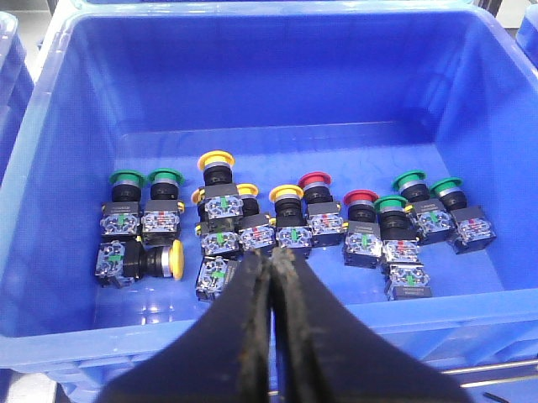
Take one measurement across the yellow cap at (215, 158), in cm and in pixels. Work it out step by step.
Physical size ~ 3.6 cm
Edge pixels: (198, 162), (232, 156)
Apparent size = sqrt((232 - 198)**2 + (162 - 156)**2) = 35 px
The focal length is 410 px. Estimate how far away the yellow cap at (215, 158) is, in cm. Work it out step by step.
Distance from the camera = focal length * physical size / apparent size = 410 * 3.6 / 35 = 42.2 cm
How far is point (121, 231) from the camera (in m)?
0.399
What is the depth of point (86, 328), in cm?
35.7
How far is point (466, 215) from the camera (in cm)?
43.0
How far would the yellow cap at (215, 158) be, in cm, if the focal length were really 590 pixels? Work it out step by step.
Distance from the camera = focal length * physical size / apparent size = 590 * 3.6 / 35 = 60.7 cm
